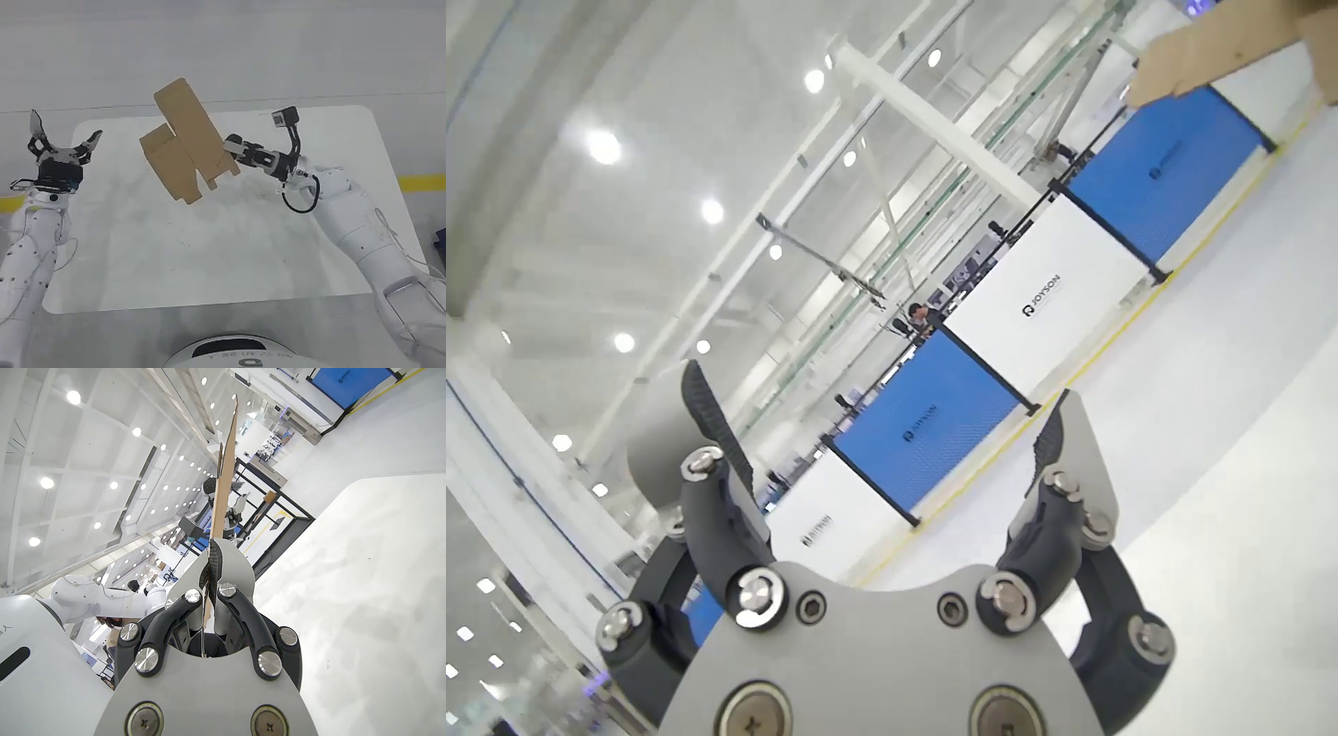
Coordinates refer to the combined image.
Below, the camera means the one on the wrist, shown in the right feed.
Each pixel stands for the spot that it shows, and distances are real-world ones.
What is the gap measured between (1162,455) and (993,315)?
1.602 m

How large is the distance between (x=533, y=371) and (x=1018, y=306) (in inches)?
277.50

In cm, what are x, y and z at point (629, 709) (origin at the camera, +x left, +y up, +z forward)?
(223.4, -294.9, 262.2)

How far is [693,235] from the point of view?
17.102 feet

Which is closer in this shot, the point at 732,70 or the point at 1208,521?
the point at 1208,521

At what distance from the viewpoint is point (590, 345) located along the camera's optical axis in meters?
5.185

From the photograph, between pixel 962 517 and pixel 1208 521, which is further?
pixel 962 517

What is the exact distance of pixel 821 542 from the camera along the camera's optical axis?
2877mm

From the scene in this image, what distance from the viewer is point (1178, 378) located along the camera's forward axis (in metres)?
1.461

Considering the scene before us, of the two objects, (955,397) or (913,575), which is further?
(955,397)

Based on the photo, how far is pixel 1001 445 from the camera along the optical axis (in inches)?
100.99

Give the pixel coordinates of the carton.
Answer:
[1213,50]

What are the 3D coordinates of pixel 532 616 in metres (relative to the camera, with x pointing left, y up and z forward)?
(3.323, -2.277, 2.797)

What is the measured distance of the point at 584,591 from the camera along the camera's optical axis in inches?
110.34

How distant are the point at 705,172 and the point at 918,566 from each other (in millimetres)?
6226

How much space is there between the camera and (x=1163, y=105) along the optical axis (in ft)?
7.695

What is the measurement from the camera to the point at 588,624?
2731 mm

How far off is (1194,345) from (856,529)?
260.3 centimetres
